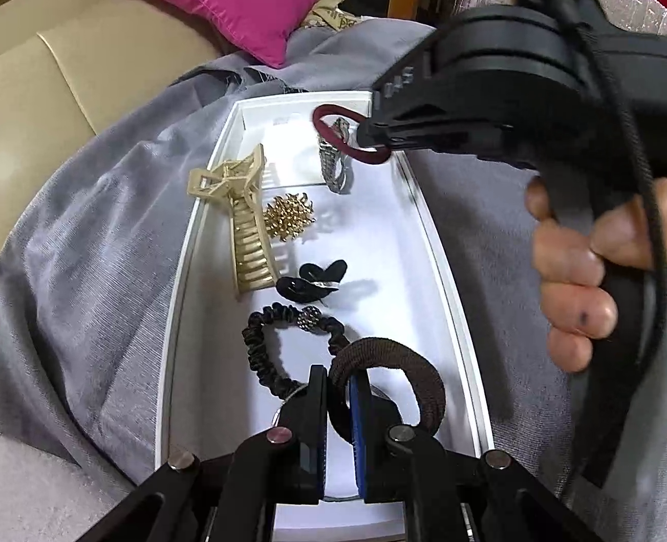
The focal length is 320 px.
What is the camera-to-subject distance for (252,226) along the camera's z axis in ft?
0.624

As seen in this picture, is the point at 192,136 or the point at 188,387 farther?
the point at 192,136

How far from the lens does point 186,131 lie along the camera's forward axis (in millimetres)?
292

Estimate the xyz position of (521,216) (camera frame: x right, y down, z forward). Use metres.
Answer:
(0.164, -0.050, 0.237)

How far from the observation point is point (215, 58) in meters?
0.359

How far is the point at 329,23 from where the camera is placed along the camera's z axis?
0.447 metres

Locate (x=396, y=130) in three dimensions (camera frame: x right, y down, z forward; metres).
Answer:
(0.029, -0.066, 0.134)

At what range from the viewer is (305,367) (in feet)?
0.504

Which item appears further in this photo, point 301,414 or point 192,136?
point 192,136

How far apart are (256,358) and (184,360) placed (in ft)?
0.120

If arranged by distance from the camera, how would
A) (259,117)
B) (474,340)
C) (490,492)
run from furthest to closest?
(259,117)
(474,340)
(490,492)

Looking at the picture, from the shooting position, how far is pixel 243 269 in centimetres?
18.0

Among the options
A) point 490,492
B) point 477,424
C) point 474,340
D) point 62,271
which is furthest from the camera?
point 62,271

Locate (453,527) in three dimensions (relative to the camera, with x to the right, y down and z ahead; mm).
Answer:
(24, 51, 43)

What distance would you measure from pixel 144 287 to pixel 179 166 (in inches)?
5.63

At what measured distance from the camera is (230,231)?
0.625 ft

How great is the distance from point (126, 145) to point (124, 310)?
21.2cm

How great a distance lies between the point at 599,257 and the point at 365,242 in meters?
0.148

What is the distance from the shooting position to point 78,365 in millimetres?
156

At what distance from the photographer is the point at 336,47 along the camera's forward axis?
40.3 centimetres

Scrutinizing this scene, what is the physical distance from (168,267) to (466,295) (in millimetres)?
197

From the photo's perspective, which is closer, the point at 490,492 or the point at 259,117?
the point at 490,492
